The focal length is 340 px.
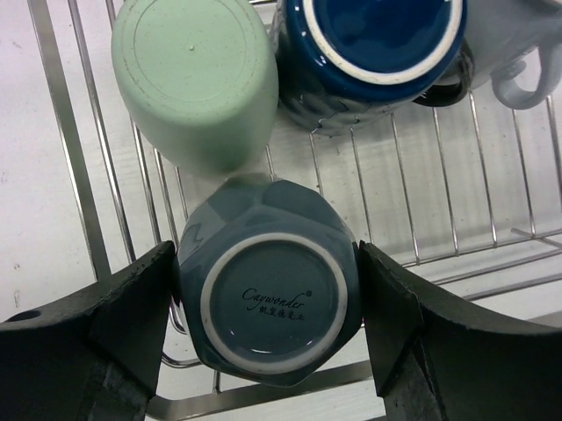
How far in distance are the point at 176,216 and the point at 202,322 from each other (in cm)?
15.3

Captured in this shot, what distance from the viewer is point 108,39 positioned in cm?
23.5

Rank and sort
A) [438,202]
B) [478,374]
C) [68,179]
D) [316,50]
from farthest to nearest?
[438,202]
[68,179]
[316,50]
[478,374]

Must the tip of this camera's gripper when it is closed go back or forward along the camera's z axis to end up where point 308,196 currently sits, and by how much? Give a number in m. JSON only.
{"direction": "back", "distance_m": 0.022}

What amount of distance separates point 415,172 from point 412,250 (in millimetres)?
60

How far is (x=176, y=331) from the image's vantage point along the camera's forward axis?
0.803 feet

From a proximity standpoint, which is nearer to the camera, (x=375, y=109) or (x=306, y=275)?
(x=306, y=275)

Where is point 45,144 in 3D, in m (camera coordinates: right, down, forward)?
(-0.166, -0.048, 0.233)

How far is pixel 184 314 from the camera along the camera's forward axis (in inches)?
4.17

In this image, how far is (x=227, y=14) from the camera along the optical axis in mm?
113

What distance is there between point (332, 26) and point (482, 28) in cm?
8.5

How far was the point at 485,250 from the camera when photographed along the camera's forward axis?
0.877 feet

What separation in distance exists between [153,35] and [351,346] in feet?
0.776

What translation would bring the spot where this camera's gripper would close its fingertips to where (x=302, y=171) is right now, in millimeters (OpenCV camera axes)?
(20, -55, 103)

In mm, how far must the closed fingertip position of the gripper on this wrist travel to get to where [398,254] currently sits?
146

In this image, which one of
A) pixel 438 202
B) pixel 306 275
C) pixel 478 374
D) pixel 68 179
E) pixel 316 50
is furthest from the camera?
pixel 438 202

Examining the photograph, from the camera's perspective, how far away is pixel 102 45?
0.234m

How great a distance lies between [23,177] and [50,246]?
0.164 ft

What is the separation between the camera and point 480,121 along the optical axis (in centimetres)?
26.4

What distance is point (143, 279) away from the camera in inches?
4.42

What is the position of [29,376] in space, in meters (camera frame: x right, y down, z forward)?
(-0.047, 0.030, 0.062)

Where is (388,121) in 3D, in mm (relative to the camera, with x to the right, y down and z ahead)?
(77, -69, 257)

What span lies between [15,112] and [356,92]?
0.232m

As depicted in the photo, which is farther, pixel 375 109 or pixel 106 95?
pixel 106 95

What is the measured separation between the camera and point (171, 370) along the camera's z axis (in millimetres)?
246

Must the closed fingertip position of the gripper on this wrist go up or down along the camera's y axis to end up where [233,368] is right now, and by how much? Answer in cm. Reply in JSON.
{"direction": "down", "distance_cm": 2.5}

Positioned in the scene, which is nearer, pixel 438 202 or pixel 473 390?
pixel 473 390
